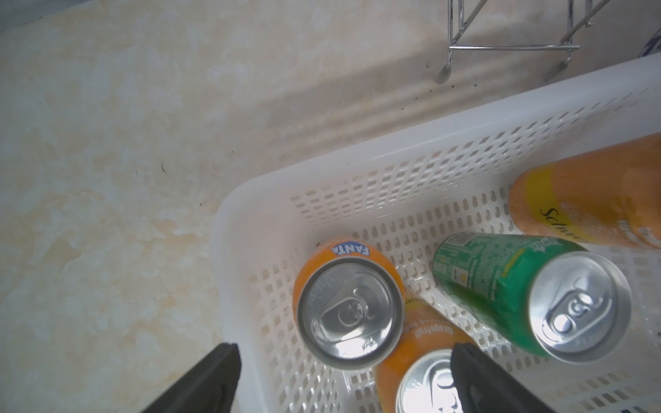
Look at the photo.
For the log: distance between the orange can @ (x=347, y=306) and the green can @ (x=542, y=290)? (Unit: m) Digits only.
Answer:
0.101
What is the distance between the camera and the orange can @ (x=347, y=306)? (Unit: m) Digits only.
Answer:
0.115
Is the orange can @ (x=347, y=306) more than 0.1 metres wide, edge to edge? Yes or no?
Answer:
No
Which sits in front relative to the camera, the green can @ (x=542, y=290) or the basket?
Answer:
green can
